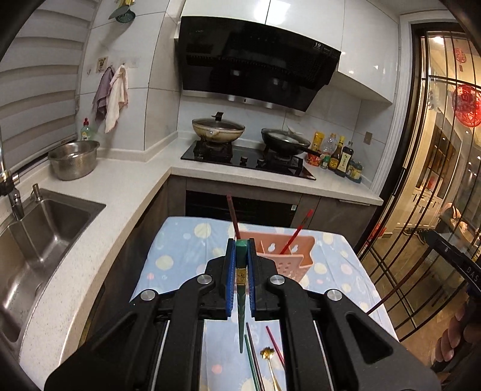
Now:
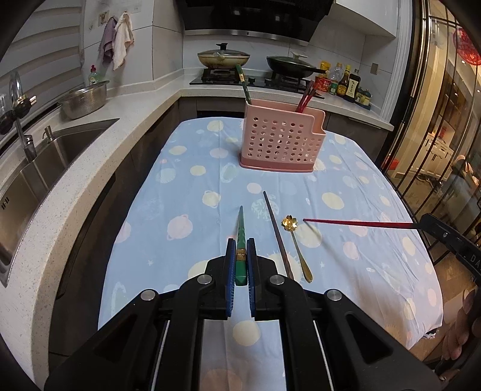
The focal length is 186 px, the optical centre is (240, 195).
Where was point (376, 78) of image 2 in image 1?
[369, 149]
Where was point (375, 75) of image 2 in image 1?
[368, 144]
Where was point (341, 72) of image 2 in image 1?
[335, 143]
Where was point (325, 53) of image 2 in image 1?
[319, 123]
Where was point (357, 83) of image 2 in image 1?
[349, 156]
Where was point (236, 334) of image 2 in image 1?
out of view
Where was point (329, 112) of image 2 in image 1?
[320, 196]
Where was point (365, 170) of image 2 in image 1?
[349, 275]
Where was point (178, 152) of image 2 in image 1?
[165, 266]
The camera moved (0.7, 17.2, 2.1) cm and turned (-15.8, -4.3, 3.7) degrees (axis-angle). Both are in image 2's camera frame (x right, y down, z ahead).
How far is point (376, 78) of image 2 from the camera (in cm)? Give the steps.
In image 1: (369, 149)
Lens distortion: too large to triangulate
Estimated depth ≈ 88.9 cm
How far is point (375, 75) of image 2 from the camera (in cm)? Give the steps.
In image 1: (368, 144)
Lens distortion: too large to triangulate
Estimated depth ≈ 89.8 cm
